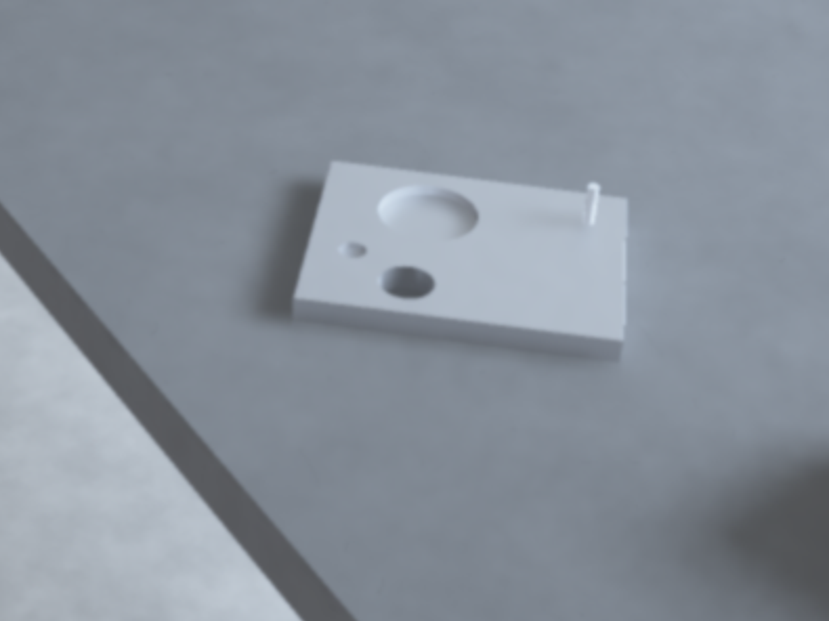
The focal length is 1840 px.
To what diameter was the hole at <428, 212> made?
4.7 cm
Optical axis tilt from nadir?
54 deg
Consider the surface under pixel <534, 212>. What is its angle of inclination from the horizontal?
0 deg
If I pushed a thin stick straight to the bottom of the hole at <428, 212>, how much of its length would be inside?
0.5 cm
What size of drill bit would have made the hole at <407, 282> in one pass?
2.5 cm
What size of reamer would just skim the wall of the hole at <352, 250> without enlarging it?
1.2 cm
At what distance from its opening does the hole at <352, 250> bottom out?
0.3 cm
